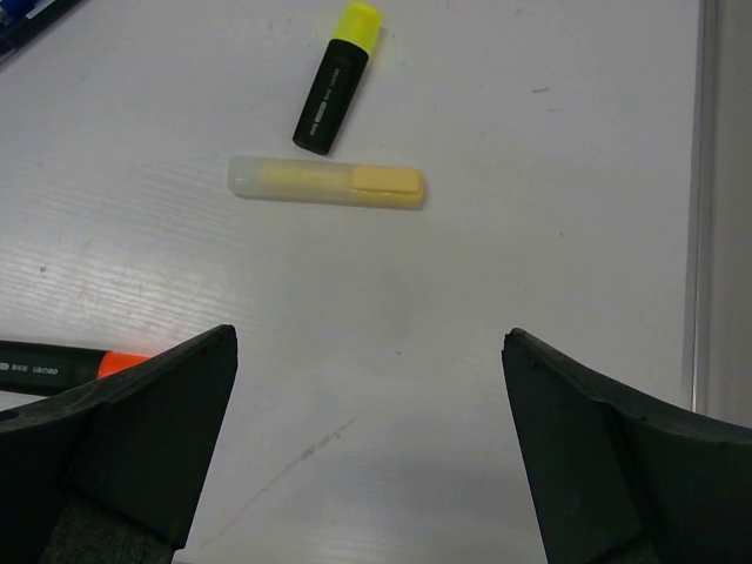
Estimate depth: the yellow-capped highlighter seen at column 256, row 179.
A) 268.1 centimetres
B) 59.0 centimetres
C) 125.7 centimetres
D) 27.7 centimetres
D)
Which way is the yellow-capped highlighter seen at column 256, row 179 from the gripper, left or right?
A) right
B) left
B)
